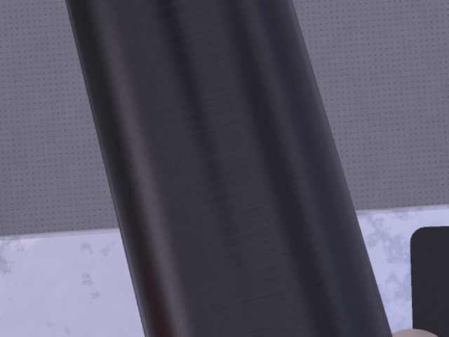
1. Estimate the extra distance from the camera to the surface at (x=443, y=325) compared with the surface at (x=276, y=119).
approximately 17.0 inches
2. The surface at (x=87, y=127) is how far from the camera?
approximately 57.9 inches
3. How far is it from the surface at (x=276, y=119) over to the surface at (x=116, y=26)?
approximately 1.8 inches
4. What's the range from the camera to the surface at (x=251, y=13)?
approximately 10.2 inches
